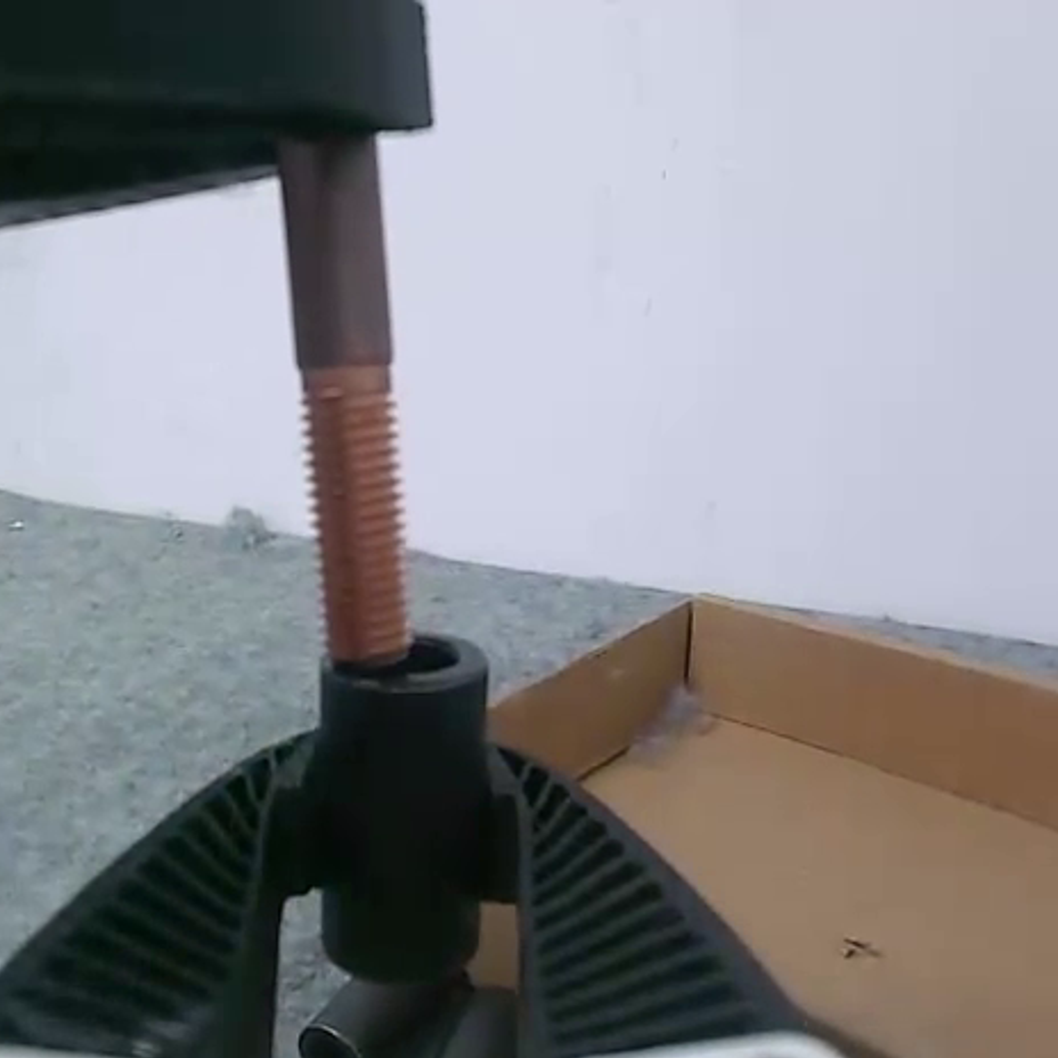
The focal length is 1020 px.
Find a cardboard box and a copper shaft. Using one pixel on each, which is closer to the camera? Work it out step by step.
Cardboard box: at (931, 833), depth ≈ 29.9 cm
Copper shaft: at (329, 176), depth ≈ 10.3 cm
Comparison: 10.3 < 29.9
Closer: copper shaft
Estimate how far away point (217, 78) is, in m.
0.09
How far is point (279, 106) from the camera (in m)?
0.09
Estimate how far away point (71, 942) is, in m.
0.09
